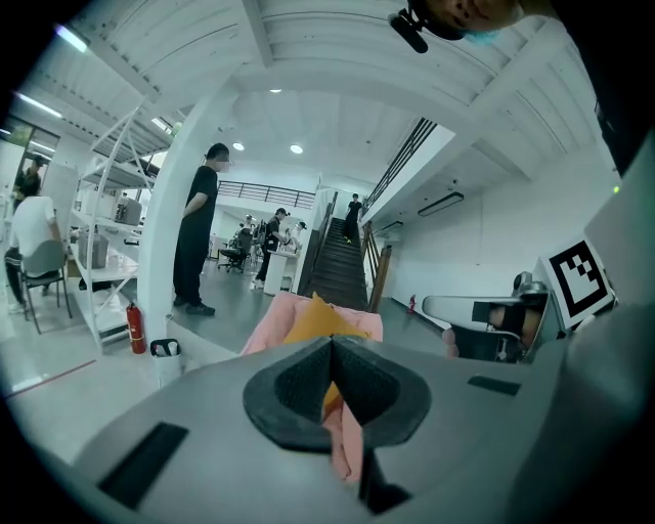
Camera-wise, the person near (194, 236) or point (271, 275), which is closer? The closer one is the person near (194, 236).
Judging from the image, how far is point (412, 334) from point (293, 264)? ~2.47m
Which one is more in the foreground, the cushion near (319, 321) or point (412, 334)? The cushion near (319, 321) is closest.
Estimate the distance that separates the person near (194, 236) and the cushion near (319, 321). My estimate is 1.31m.
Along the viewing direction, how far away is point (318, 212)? 3.10m.
